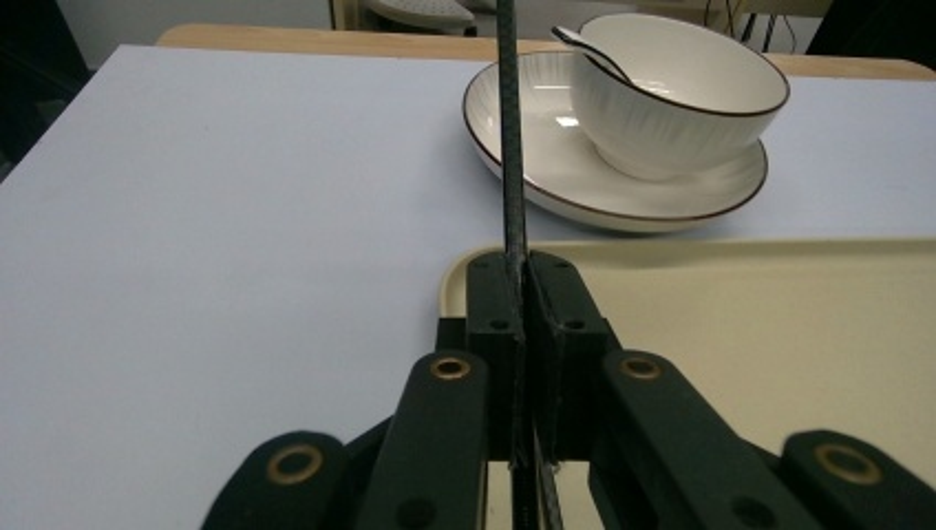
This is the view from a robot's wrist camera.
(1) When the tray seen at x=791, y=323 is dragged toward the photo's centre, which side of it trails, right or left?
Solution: right
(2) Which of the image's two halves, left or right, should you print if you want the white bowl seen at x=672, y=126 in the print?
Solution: right
